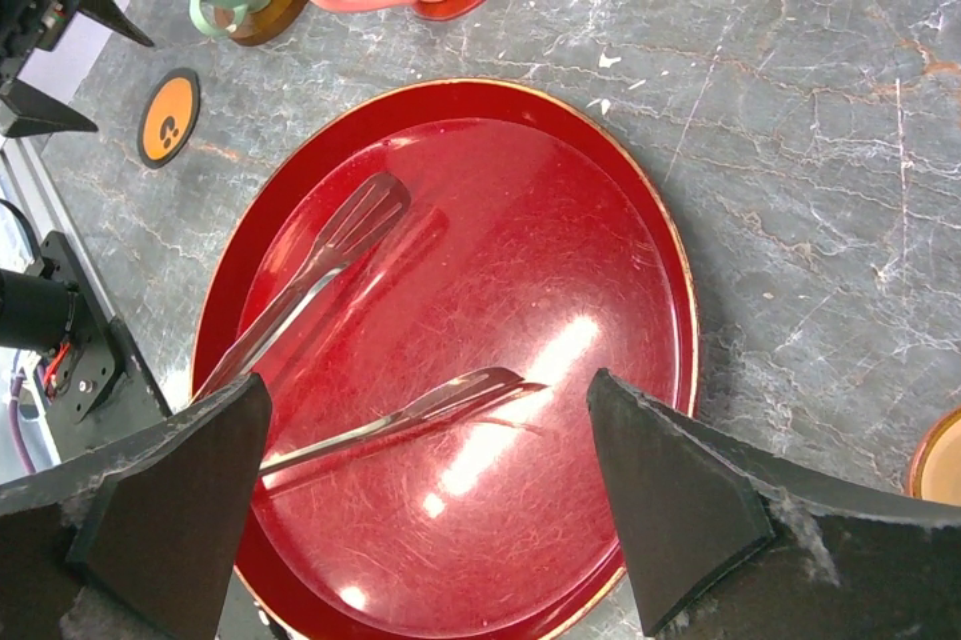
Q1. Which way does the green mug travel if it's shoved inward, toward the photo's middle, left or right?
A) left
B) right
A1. B

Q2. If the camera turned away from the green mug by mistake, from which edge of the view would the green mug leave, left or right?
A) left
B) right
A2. A

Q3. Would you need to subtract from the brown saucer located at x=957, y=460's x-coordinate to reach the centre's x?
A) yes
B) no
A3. A

